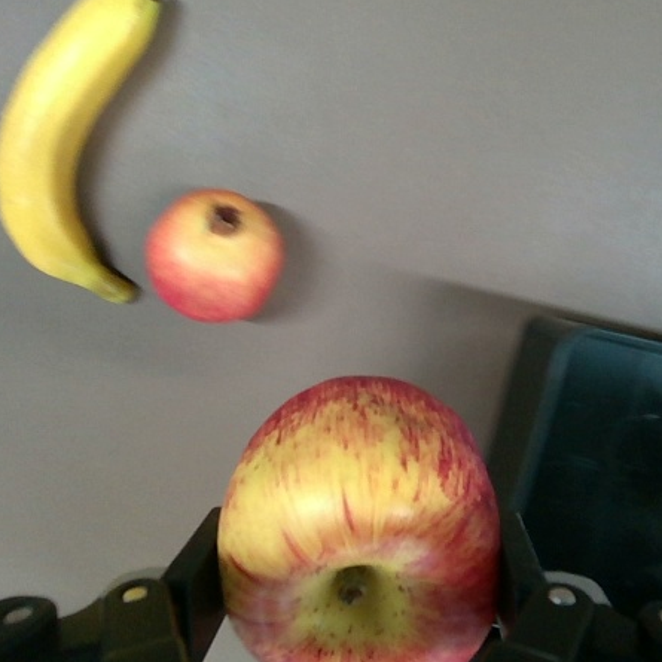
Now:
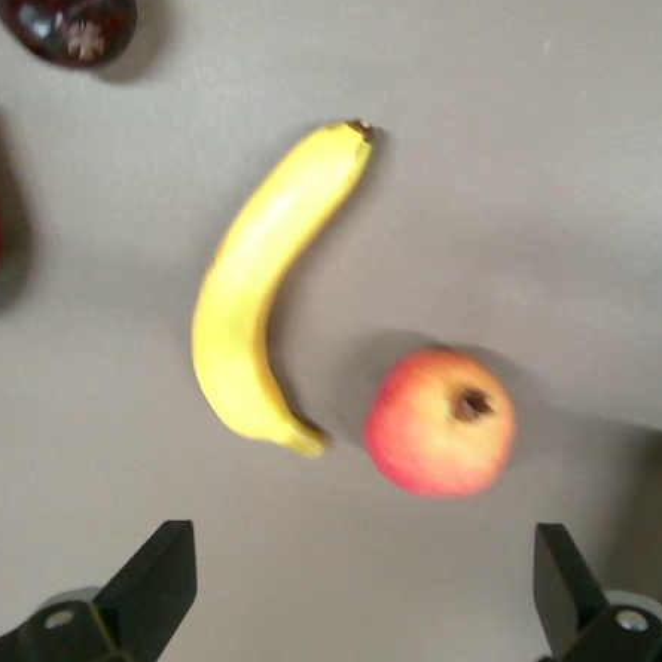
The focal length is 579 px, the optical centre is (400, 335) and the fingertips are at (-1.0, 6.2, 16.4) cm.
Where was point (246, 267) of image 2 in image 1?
[37, 105]
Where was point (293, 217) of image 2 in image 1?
[80, 60]
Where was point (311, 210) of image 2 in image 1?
[97, 55]
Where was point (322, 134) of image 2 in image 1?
out of view
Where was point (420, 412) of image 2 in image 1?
[180, 227]
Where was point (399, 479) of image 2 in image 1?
[170, 296]
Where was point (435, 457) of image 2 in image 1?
[193, 267]
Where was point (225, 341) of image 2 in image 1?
[22, 175]
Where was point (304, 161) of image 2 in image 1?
[89, 10]
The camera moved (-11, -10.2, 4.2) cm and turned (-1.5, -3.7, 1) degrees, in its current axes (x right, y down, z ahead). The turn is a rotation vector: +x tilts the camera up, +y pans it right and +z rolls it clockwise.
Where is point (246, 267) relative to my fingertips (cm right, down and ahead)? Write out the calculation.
Same point in image 1: (37, 105)
Lens distortion: small
With the camera's turn undone = (37, 105) rotated by (1.5, 3.7, -1) degrees = (80, 102)
Parallax in x = 80 - 246 = -166 px
Pixels from centre = 80 - 400 = -320 px
Depth = (focal length * move right - pixels from centre * move ahead) / parallax = (579 * (-11) - (-320) * 4.2) / (-166) = (-6369 - (-1344)) / (-166) = -5025 / (-166) = 30.3 cm
Right of the camera = (x - centre x) * depth / focal length = (246 - 400) * 30.3 / 579 = -8.1 cm
Down from the camera = (y - centre y) * depth / focal length = (267 - 335) * 30.3 / 579 = -3.6 cm
From the fingertips = (right, down, depth) - fingertips = (-8.1, -3.6, 30.3) - (-1.0, 6.2, 16.4) = (-7.1, -9.8, 13.9) cm
Between the fingers? no
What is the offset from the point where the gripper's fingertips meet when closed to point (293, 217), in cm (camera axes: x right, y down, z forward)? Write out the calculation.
Same point in image 1: (80, 60)
Lens distortion: small
With the camera's turn undone = (80, 60) rotated by (1.5, 3.7, -1) degrees = (119, 56)
Parallax in x = 119 - 293 = -174 px
Pixels from centre = 119 - 400 = -281 px
Depth = (focal length * move right - pixels from centre * move ahead) / parallax = (579 * (-11) - (-281) * 4.2) / (-174) = (-6369 - (-1180.2)) / (-174) = -5188.8 / (-174) = 29.8 cm
Right of the camera = (x - centre x) * depth / focal length = (293 - 400) * 29.8 / 579 = -5.5 cm
Down from the camera = (y - centre y) * depth / focal length = (217 - 335) * 29.8 / 579 = -6.1 cm
From the fingertips = (right, down, depth) - fingertips = (-5.5, -6.1, 29.8) - (-1.0, 6.2, 16.4) = (-4.5, -12.3, 13.4) cm
Between the fingers? no
